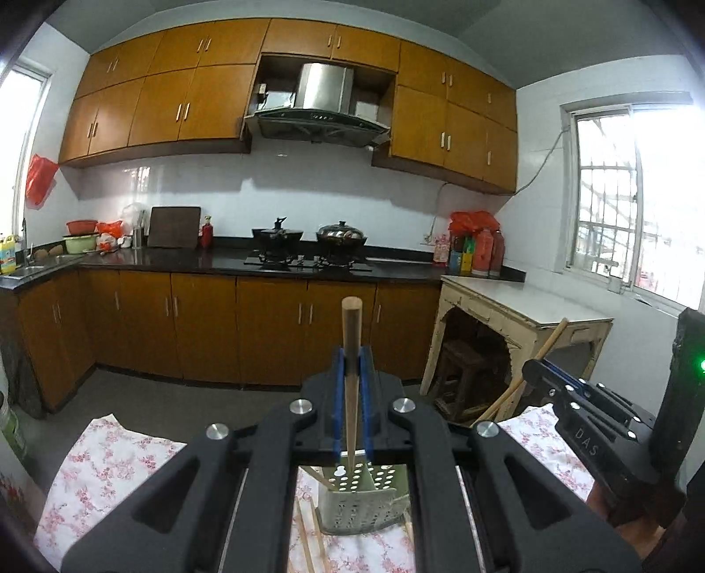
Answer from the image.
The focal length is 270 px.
what depth is the surface at [436, 70] at
Answer:
1.40 m.
Which of these two is further from the camera: the surface at [374, 238], the surface at [367, 366]?
Answer:
The surface at [374, 238].
Need depth of the surface at [198, 178] from the camera.
Answer:
1.61 m.
What distance separates the surface at [242, 424] from the camera?
Answer:
1.21 m.
Depth to the surface at [164, 230], please.
Answer:
1.57 m.
Measure how far the surface at [436, 70] and the surface at [172, 415] are from each other.
Answer:
2.77 m.
